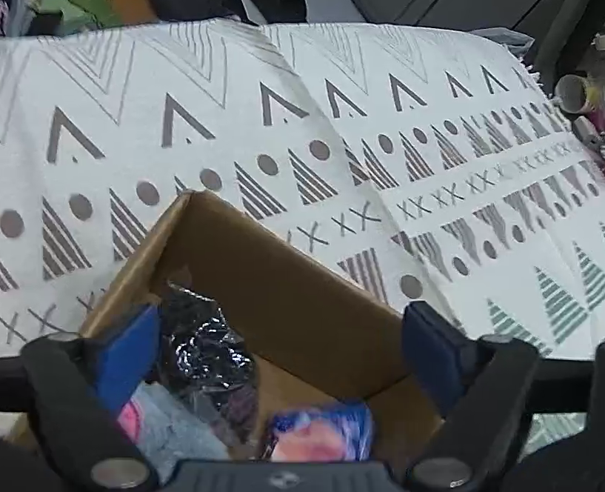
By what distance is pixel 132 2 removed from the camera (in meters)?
1.010

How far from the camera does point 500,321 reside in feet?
1.374

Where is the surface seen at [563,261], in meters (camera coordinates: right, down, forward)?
(0.253, 0.021, 0.495)

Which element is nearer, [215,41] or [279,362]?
[279,362]

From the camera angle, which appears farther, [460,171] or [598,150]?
[598,150]

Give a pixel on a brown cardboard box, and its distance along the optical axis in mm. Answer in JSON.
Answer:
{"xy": [287, 270], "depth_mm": 252}

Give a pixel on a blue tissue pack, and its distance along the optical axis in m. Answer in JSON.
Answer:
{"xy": [324, 430], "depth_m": 0.252}

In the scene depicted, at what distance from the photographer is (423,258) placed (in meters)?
0.414

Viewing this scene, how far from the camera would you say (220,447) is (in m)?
0.219

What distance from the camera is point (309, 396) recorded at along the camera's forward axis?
309 millimetres

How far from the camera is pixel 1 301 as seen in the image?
0.845ft

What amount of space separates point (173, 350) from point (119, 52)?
24.1 centimetres

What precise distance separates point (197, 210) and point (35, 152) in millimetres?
131

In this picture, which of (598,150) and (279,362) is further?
(598,150)

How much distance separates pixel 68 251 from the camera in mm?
288

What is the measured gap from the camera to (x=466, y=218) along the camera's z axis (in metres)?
0.461

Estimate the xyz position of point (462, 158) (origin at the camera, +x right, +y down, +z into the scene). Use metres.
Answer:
(0.149, -0.079, 0.493)

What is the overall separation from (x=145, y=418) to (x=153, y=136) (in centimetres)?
20.1

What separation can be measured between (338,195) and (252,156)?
6.7 centimetres
